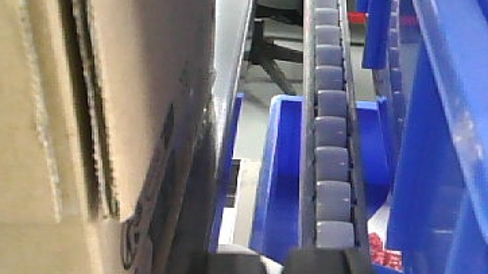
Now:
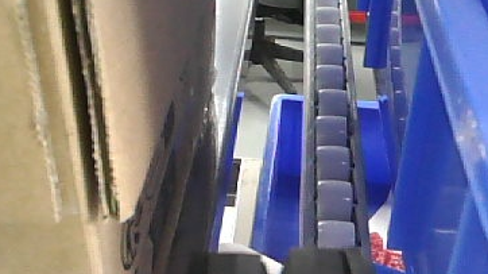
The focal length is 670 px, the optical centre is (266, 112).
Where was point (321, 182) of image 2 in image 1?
[320, 183]
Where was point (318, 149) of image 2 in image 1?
[317, 149]
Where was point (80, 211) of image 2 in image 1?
[80, 211]
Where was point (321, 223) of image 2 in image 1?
[320, 223]
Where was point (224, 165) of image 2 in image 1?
[223, 166]
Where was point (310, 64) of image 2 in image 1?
[309, 65]
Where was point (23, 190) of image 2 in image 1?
[24, 191]
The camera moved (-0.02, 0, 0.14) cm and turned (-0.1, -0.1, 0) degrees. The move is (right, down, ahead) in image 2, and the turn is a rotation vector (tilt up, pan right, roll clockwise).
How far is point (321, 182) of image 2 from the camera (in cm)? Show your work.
Same point in image 1: (320, 183)
Lens distortion: small
Corrected for the turn = (320, 183) rotated by (0.1, 0.1, 0) degrees = (321, 182)
Disparity in x = 321 - 321 = 0 px, too small to triangulate
Estimated depth ~ 44.0 cm
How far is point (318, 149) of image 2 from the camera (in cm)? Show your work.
Same point in image 1: (317, 149)
Lens distortion: small
Corrected for the turn = (317, 149) rotated by (0.1, 0.1, 0) degrees = (318, 148)
Disparity in y = 148 - 149 = -1 px, too small to triangulate
Estimated depth ~ 47.5 cm
